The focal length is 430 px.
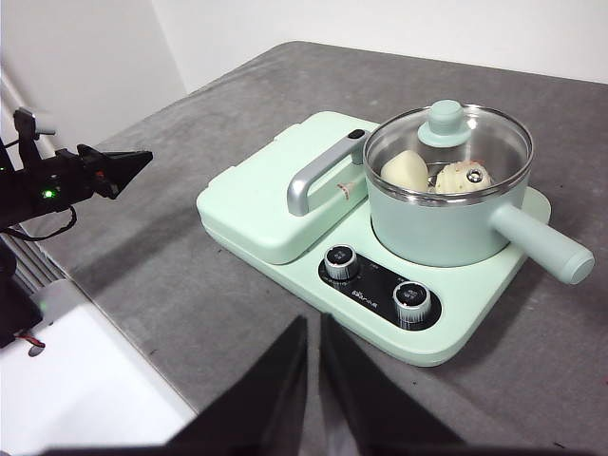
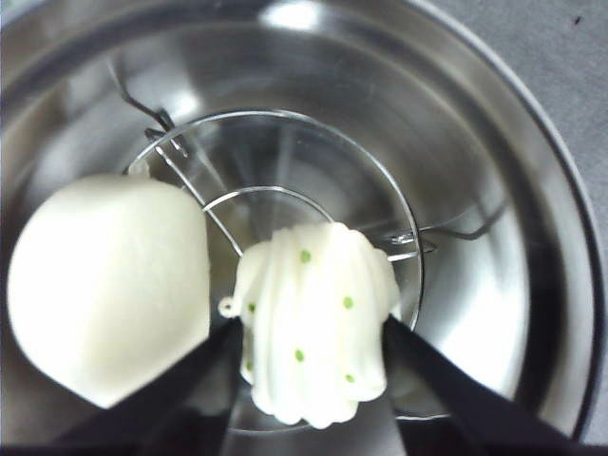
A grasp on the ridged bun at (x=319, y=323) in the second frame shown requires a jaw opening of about 1.8 in.
